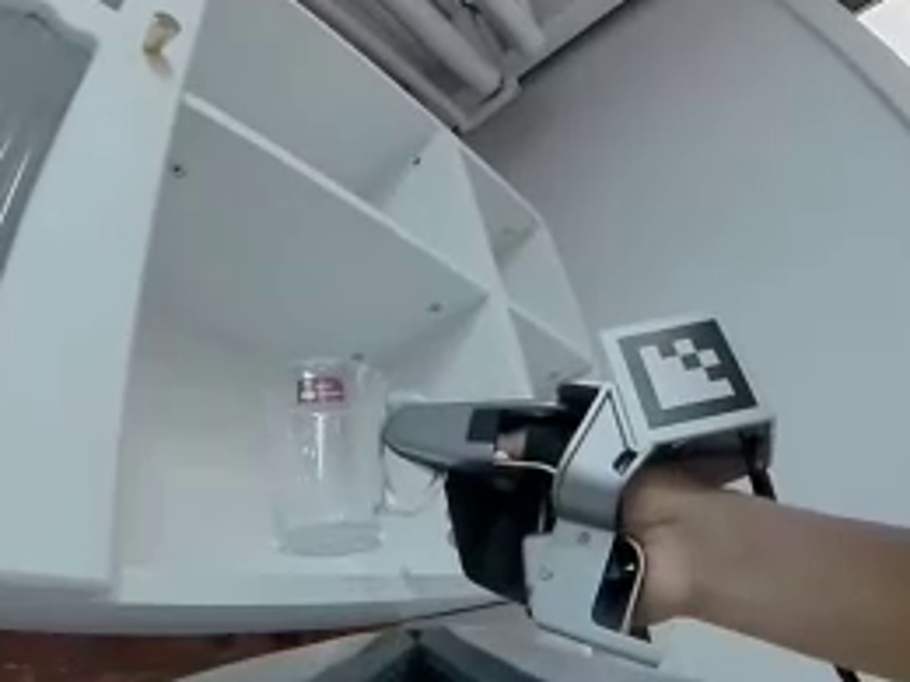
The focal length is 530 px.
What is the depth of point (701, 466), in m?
0.234
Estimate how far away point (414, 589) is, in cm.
31.8
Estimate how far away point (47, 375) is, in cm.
18.3
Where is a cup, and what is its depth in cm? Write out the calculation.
Location: (320, 456)
Opposite edges: (353, 361), (353, 554)
Size in the image = 554 - 361 = 193 px
Actual size ≈ 10.8 cm
Depth = focal length * actual size / size in the image = 530 * 10.8 / 193 = 29.7 cm
